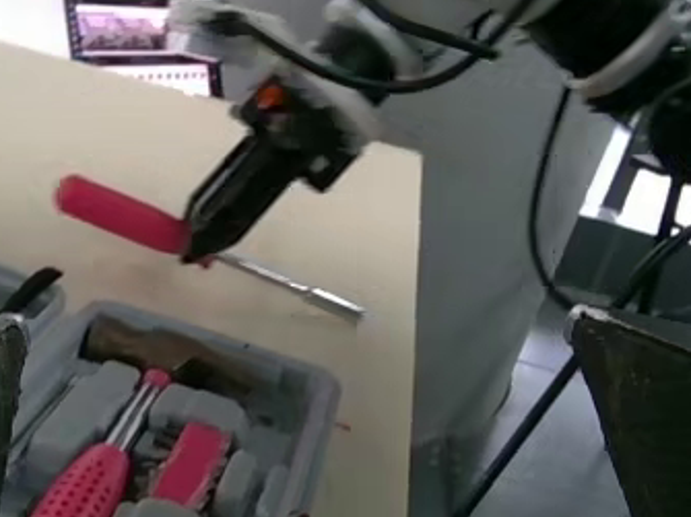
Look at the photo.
(1) Looking at this photo, what's the depth of the surface at (x=415, y=7), in centimetres? Tell me briefly.
Solution: Somewhere near 39.2 cm.
(2) Does the surface at (x=126, y=3) sit beyond the 200 cm mark from the camera?
Solution: no
(3) What's the distance to the surface at (x=308, y=351) from the camera position, in centimetres? Tell me briefly.
Solution: About 37.5 cm.
(4) Need the farther of the surface at (x=137, y=340) and the surface at (x=675, y=97) from the camera. Answer in a sentence.
Solution: That's the surface at (x=675, y=97).
(5) the surface at (x=75, y=40) further from lens than the surface at (x=244, y=254)
Solution: yes
(6) How much distance lies between the surface at (x=137, y=340) and the surface at (x=75, y=40), point to point, in centimetres? Tell me briefly.
Solution: Roughly 77.6 cm.
